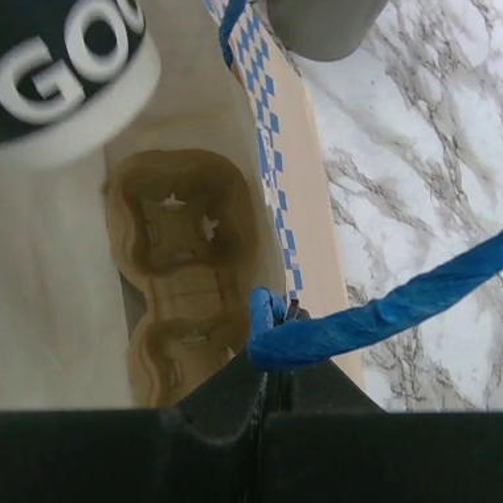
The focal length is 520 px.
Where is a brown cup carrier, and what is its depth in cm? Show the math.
Location: (180, 221)
Edges: (129, 282), (247, 265)
Span in pixels = √((247 − 129)² + (282 − 265)²) = 119 px
Actual span ≈ 8.8 cm
Distance = focal length × actual span ÷ span in pixels = 520 × 8.8 ÷ 119 = 38.5 cm
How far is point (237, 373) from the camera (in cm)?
9.6
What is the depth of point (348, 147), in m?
0.52
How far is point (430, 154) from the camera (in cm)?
54.3
